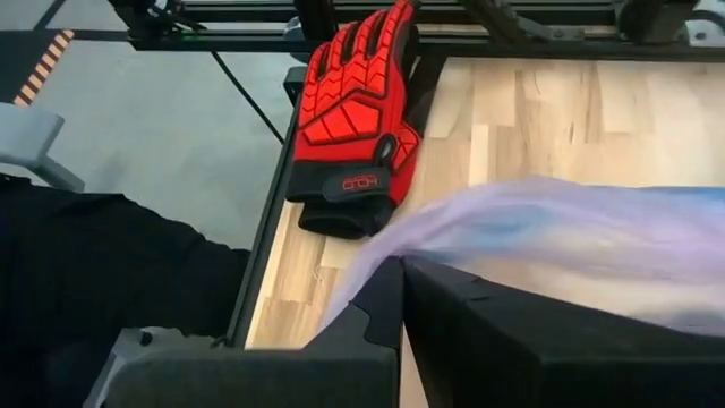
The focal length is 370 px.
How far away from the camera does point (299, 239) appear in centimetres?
36.1

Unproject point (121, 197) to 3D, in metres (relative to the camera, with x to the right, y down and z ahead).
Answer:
(-0.387, -0.013, 0.582)

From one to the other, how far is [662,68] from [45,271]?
30.95 inches

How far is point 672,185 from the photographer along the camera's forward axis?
0.332 meters

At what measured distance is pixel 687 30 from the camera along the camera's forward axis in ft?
1.221

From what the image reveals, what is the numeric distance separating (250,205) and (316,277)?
95.5 cm

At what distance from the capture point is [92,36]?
1731 mm

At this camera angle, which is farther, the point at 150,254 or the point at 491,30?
the point at 150,254

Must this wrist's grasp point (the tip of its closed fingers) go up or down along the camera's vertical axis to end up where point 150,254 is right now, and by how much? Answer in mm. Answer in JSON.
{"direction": "down", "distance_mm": 50}

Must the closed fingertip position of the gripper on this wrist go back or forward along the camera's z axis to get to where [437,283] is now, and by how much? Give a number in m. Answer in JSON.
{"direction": "back", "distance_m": 0.032}

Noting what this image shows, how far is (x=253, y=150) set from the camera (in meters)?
1.327

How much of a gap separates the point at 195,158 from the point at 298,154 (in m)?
1.146

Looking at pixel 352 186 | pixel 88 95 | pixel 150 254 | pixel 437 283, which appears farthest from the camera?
pixel 88 95

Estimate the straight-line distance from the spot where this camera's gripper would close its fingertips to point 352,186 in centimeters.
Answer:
21.6

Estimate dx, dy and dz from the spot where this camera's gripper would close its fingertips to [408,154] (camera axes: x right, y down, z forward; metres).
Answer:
(0.032, -0.067, 0.241)

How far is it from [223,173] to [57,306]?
33.79 inches

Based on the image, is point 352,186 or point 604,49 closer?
point 352,186

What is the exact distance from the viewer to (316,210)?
345 millimetres

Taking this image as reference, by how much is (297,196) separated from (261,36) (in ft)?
0.837

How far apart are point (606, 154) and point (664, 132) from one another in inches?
2.47

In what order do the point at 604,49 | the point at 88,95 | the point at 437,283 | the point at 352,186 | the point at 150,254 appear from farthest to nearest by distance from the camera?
the point at 88,95, the point at 150,254, the point at 604,49, the point at 352,186, the point at 437,283

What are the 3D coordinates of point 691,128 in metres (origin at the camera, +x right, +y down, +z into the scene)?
(0.319, -0.075, 0.354)

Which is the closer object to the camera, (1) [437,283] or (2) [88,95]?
(1) [437,283]

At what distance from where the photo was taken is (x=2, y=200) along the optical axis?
50.5 centimetres

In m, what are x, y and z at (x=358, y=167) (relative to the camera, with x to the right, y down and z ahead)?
(-0.005, -0.035, 0.329)

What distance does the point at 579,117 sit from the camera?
1.233 feet

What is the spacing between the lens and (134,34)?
1.585ft
